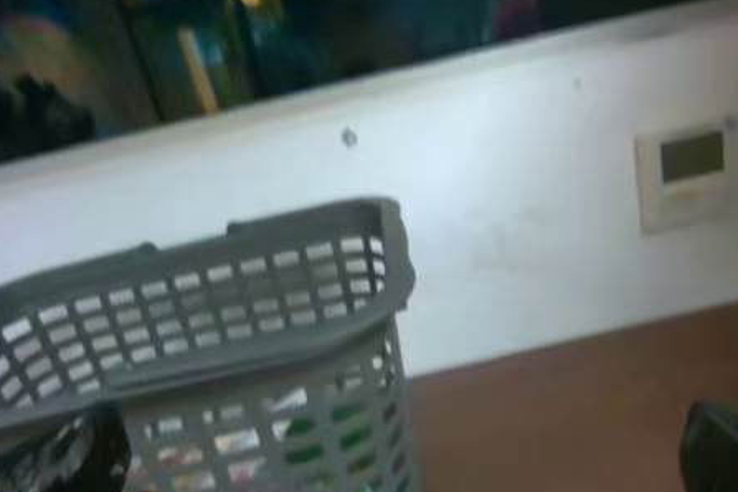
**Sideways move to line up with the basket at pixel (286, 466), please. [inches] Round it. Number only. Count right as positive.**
-3

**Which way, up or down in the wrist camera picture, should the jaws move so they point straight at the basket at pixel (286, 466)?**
down

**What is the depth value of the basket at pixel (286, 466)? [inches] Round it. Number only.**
13

